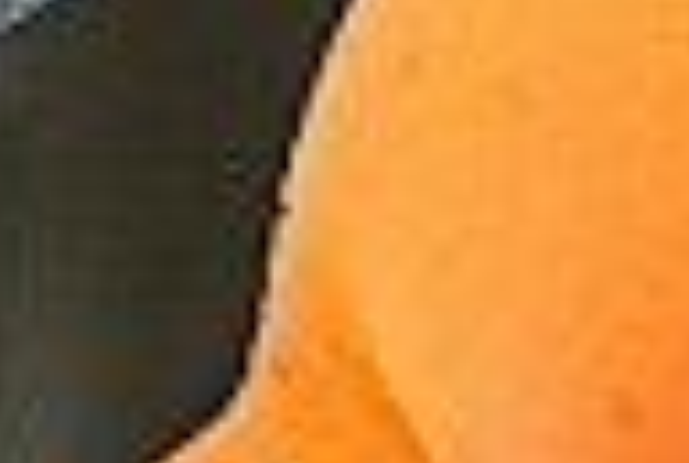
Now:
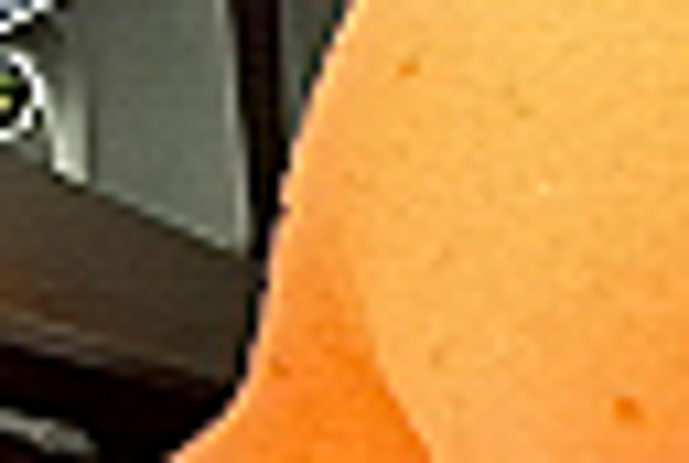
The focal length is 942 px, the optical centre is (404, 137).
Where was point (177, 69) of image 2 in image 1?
out of view
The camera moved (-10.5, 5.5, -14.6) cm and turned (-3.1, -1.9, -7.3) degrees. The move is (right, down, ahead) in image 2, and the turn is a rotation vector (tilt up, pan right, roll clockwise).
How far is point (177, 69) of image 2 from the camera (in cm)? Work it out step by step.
Same point in image 1: out of view, so can't triangulate
Estimated depth: about 52.9 cm
